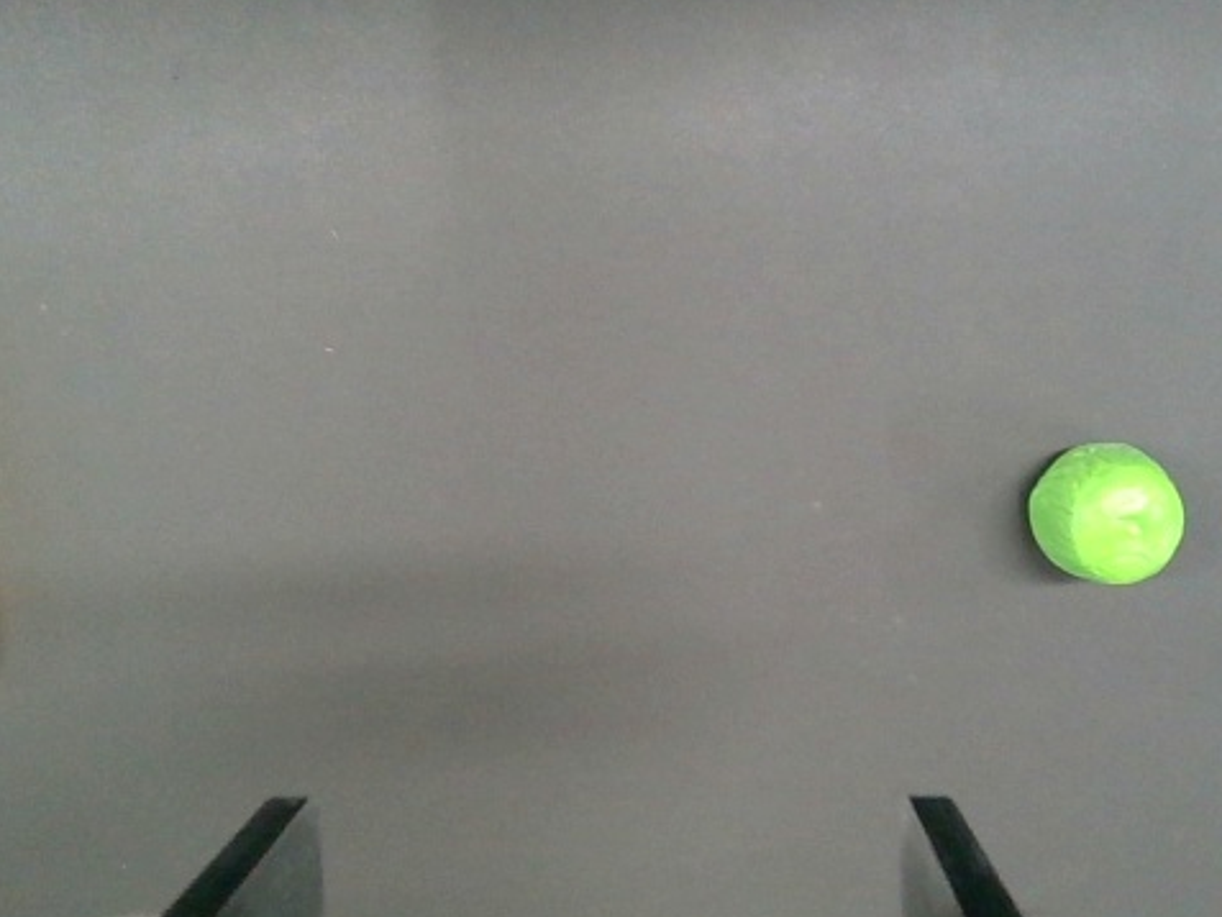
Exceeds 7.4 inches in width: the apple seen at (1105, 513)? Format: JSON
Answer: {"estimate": false}
